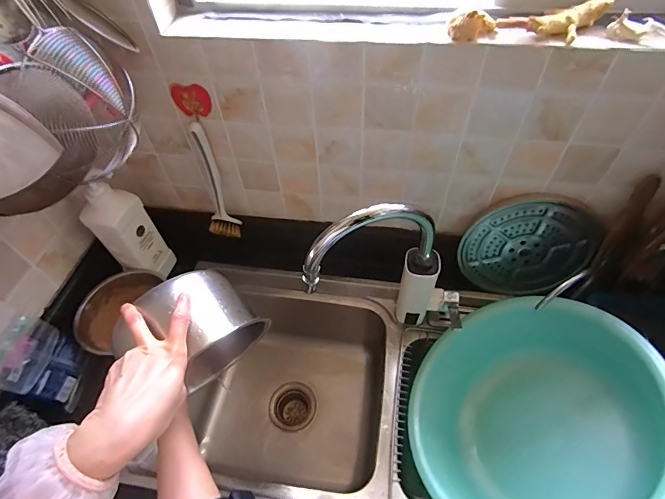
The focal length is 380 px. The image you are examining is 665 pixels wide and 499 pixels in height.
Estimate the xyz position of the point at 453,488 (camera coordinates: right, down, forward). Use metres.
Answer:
(0.183, 0.362, 0.577)

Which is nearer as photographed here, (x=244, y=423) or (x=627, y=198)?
(x=627, y=198)

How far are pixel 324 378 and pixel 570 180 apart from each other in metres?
0.665

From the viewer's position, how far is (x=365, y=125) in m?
0.581

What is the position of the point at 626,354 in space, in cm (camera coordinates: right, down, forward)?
(45.1, 16.1, 58.4)

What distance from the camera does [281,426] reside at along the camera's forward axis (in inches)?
34.26

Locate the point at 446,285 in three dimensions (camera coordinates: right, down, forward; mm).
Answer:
(238, 74, 796)

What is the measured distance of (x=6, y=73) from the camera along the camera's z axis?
37.0cm

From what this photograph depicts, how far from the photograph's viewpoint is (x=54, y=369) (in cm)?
64.7

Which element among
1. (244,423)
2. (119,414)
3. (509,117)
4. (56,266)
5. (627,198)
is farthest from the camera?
(244,423)

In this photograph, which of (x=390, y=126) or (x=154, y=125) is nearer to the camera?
(x=390, y=126)

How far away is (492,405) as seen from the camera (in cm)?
73.9

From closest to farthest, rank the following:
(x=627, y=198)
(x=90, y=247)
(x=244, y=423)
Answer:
1. (x=627, y=198)
2. (x=90, y=247)
3. (x=244, y=423)

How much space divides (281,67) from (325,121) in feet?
0.324

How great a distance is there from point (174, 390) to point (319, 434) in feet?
1.817

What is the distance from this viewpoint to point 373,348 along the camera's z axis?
919mm

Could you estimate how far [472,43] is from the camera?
0.470 metres

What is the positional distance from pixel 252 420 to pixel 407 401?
0.375m

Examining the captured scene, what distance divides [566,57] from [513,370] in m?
0.545

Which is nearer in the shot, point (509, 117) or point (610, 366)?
point (509, 117)

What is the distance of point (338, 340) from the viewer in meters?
0.963

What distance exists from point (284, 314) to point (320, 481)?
392mm

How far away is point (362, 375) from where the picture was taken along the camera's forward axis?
35.45 inches
